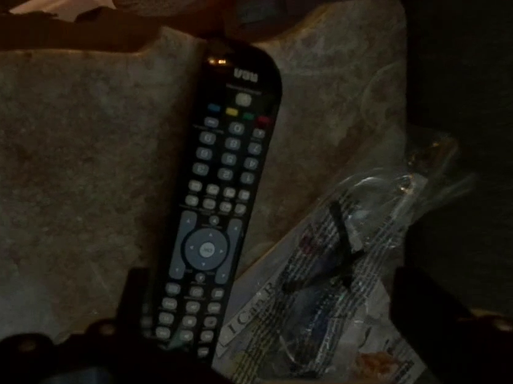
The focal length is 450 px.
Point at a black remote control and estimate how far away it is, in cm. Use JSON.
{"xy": [239, 84], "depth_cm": 23.8}
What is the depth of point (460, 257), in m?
0.342
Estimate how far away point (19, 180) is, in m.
0.231
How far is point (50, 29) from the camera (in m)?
0.239
